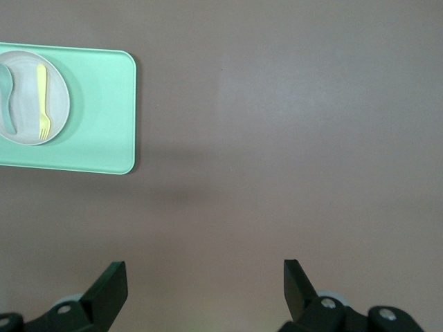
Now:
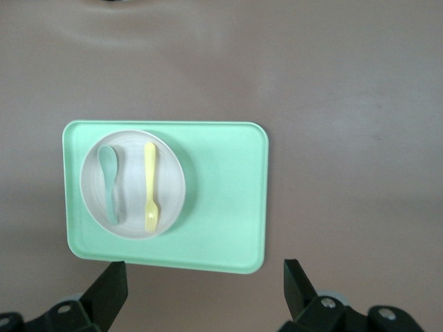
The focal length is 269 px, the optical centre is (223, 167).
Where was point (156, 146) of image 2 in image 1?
[46, 67]
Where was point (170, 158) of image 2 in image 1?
[58, 79]
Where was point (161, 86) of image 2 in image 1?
[49, 15]
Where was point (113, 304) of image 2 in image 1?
on the gripper
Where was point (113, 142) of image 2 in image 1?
[9, 61]
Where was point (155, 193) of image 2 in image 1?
[46, 107]
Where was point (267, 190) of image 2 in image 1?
[136, 107]
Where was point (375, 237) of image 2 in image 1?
[216, 146]
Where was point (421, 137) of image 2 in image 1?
[248, 69]
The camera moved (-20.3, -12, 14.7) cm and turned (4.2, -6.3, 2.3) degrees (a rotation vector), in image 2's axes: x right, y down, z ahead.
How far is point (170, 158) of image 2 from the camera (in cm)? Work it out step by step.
In image 1: (58, 79)
Lens distortion: small
Without the rotation = (58, 79) rotated by (-4.2, 6.3, -2.3) degrees = (96, 110)
Shift in x = 96 - 170 = -74 px
Pixels from centre = 96 - 223 = -127 px
Depth = (focal length · move right - pixels from centre · move ahead) / shift = (269 · (-20.3) - (-127) · 14.7) / (-74) = (-5460.7 - (-1866.9)) / (-74) = -3593.8 / (-74) = 48.6 cm
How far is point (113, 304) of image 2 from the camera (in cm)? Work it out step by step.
In image 1: it moves with the camera, so can't triangulate
Estimated depth ≈ 13.0 cm
